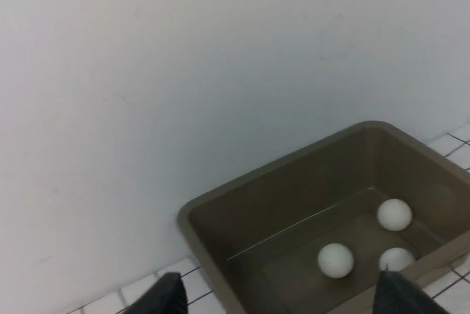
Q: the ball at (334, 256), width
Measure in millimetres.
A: 40
